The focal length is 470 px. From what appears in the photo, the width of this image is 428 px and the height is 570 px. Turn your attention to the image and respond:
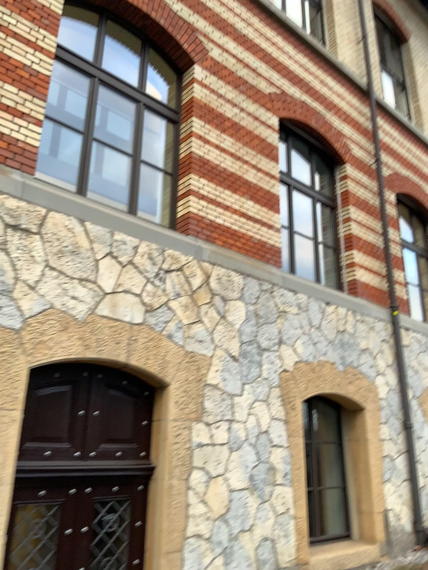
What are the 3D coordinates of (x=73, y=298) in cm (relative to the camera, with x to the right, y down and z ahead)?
(-117, 16, 397)

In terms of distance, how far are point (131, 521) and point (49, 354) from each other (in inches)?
65.9

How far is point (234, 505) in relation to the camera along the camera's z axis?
456cm

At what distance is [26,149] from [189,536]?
3.69 meters

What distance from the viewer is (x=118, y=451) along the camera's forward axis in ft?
13.8

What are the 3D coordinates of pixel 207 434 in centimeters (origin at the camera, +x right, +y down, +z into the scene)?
(-6, 149, 455)

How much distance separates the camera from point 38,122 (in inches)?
169

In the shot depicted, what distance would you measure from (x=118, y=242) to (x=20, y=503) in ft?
7.42

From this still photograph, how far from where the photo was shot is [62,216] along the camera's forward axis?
407 cm

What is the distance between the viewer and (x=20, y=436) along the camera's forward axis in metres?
3.60

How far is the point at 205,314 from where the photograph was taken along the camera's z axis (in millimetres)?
4926

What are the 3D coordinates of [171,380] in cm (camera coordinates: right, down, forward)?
(-39, 96, 445)

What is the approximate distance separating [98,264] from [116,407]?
1.30 m

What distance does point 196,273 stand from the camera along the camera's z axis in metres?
4.96

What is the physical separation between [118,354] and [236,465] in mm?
1693

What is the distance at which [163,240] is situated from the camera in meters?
4.80

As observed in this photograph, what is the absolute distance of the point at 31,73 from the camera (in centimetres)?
435
